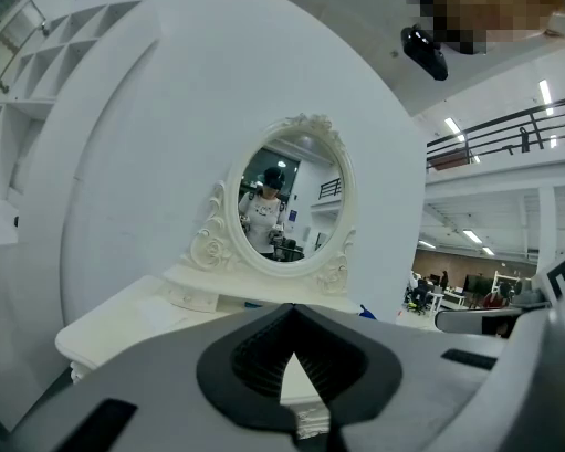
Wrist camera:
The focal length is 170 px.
1. What is the distance between the camera and pixel (274, 290)? Measure in m. Number only.
0.599
2. Point to any table, then give the depth in m. If something is missing from the image, reply 'n/a'.
(163, 317), 0.368 meters
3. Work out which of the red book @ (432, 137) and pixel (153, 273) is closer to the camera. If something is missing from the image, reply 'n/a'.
n/a
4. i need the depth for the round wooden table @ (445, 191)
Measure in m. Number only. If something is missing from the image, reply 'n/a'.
n/a
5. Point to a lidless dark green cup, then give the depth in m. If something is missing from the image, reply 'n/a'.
n/a
